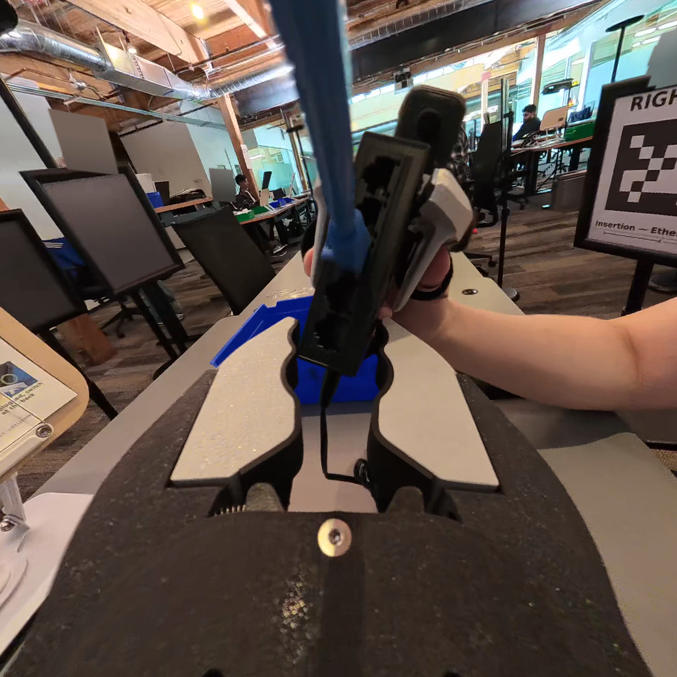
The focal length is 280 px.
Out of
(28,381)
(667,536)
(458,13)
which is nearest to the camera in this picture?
(667,536)

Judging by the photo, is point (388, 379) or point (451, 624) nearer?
point (451, 624)

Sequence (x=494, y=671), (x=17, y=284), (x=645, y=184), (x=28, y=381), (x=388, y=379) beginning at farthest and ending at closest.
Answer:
(x=17, y=284) > (x=645, y=184) > (x=28, y=381) > (x=388, y=379) > (x=494, y=671)

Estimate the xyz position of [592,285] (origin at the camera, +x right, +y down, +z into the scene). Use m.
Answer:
(1.688, -0.353, 1.888)

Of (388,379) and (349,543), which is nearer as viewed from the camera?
(349,543)

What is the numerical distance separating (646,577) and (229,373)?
320 mm

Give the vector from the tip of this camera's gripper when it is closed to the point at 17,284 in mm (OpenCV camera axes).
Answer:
(-875, -140, 630)

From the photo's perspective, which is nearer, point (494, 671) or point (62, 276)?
point (494, 671)

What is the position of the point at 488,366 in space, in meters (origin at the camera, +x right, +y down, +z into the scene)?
(0.149, 0.028, 0.282)

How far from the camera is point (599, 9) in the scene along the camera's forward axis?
4.661 m

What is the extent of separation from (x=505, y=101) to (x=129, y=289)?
2.054m

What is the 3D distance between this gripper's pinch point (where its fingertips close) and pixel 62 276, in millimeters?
1127

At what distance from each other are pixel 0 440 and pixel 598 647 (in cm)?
41.6

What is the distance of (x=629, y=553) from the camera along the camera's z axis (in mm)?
215

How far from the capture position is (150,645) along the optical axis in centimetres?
3.8

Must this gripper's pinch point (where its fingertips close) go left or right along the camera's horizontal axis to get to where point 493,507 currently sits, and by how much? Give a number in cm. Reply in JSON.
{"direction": "right", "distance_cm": 3.2}

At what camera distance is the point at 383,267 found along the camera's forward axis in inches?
3.88

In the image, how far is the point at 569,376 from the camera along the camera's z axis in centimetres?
27.3

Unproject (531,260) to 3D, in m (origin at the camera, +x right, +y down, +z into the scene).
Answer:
(1.670, -0.674, 2.462)

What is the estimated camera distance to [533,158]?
4.003m

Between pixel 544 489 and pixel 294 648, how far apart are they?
0.056 meters

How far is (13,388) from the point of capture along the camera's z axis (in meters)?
0.286

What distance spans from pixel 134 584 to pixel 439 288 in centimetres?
19.5

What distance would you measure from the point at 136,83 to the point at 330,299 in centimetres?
590.0

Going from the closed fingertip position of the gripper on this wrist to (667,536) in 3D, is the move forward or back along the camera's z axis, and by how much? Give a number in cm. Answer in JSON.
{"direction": "forward", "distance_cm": 7.4}

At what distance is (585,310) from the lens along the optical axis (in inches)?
66.28

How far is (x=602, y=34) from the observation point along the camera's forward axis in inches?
181.87
